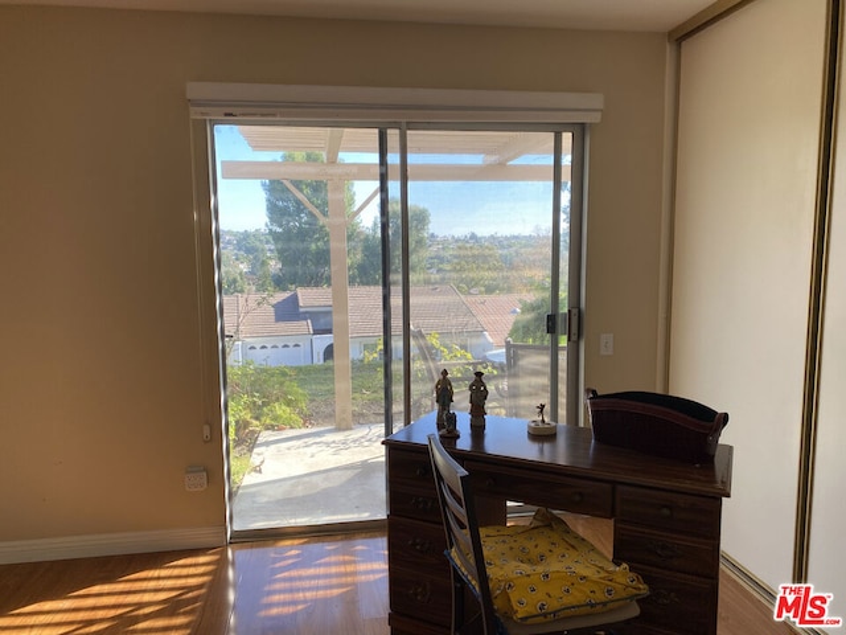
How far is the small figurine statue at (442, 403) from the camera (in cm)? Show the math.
Edge pixels: (441, 370), (445, 427)
True span ≈ 21.1 cm
Span in pixels = √((445 - 441)² + (427 - 370)²) = 57 px
Focal length ≈ 540 px
Distance = focal length · true span / span in pixels = 540 · 21.1 / 57 = 199.9 cm
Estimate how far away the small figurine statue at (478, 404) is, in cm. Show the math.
Edge pixels: (477, 370), (480, 429)
True span ≈ 21.9 cm
Span in pixels = √((480 - 477)² + (429 - 370)²) = 59 px
Distance = focal length · true span / span in pixels = 540 · 21.9 / 59 = 200.4 cm
